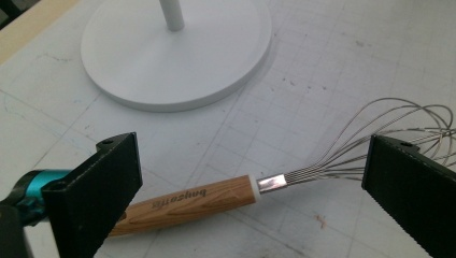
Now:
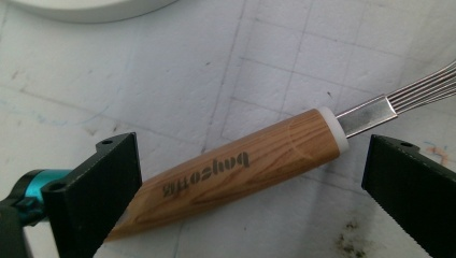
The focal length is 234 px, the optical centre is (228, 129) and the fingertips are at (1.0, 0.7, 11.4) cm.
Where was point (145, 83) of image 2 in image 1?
[160, 146]
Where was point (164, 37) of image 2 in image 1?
[178, 125]
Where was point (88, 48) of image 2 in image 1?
[134, 122]
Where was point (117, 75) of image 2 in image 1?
[145, 139]
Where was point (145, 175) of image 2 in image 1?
[142, 200]
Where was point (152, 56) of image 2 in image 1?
[168, 133]
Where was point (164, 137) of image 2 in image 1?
[161, 179]
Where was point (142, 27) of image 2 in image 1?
[168, 118]
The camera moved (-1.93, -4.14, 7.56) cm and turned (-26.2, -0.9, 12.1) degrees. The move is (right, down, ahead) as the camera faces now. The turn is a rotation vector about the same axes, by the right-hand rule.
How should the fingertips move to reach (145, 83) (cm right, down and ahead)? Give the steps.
In image 1: (160, 146)
Lens distortion: small
With the camera's turn undone = (160, 146) rotated by (26.2, 0.9, -12.1) degrees = (154, 50)
Disparity in y = 50 - 83 = -33 px
Pixels from centre = 50 - 129 = -79 px
Depth = (focal length * move down - pixels from centre * move ahead) / disparity = (234 * (-4.14) - (-79) * 7.56) / (-33) = (-968.76 - (-597.24)) / (-33) = -371.52 / (-33) = 11.3 cm
Right of the camera = (x - centre x) * depth / focal length = (145 - 228) * 11.3 / 234 = -4.0 cm
Down from the camera = (y - centre y) * depth / focal length = (83 - 129) * 11.3 / 234 = -2.2 cm
From the fingertips = (right, down, depth) - fingertips = (-4.0, -2.2, 11.3) - (1.0, 0.7, 11.4) = (-5.0, -2.9, -0.1) cm
Would the fingertips close on that exact spot? no
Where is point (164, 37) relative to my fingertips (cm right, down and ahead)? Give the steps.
In image 1: (178, 125)
Lens distortion: small, but the shift is too small to rely on once the turn is undone
Estimated depth ~ 11.9 cm
Right of the camera = (x - centre x) * depth / focal length = (164 - 228) * 11.9 / 234 = -3.3 cm
Down from the camera = (y - centre y) * depth / focal length = (37 - 129) * 11.9 / 234 = -4.7 cm
From the fingertips = (right, down, depth) - fingertips = (-3.3, -4.7, 11.9) - (1.0, 0.7, 11.4) = (-4.3, -5.4, 0.5) cm
Would the fingertips close on that exact spot? no
